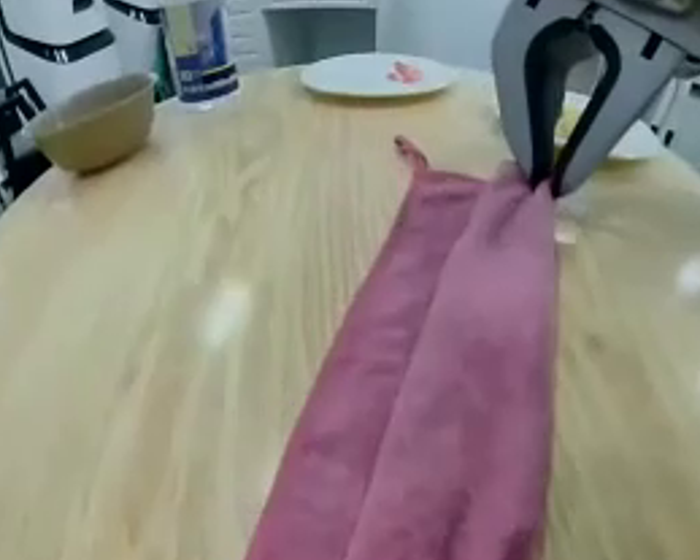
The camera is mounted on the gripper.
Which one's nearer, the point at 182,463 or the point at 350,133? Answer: point at 182,463
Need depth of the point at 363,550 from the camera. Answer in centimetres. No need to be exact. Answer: 11
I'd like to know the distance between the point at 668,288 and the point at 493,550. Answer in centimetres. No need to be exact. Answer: 18
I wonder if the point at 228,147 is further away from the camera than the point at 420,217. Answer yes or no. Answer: Yes.
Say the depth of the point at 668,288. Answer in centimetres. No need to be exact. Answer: 18
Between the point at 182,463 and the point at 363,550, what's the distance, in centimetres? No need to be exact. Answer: 7
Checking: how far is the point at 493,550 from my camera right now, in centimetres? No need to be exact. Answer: 10
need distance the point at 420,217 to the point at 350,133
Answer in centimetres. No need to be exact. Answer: 13
